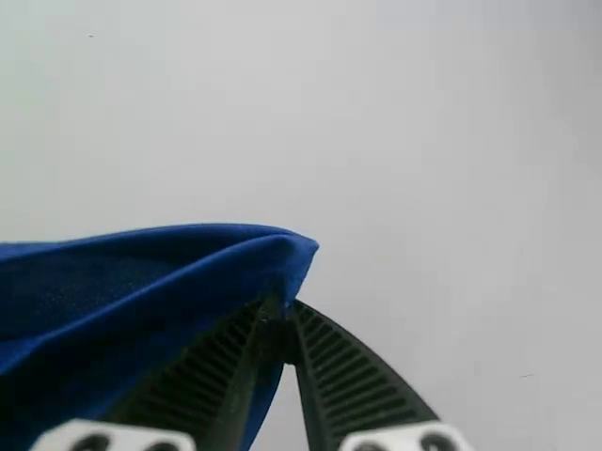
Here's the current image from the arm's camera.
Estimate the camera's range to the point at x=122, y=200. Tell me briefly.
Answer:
Estimated at 0.464 m.
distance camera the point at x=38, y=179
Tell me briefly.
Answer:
I'd estimate 0.471 m.
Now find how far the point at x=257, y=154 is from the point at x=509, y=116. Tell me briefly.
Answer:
Best guess: 0.285 m.
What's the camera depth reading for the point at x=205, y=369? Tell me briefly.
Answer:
Around 0.093 m.
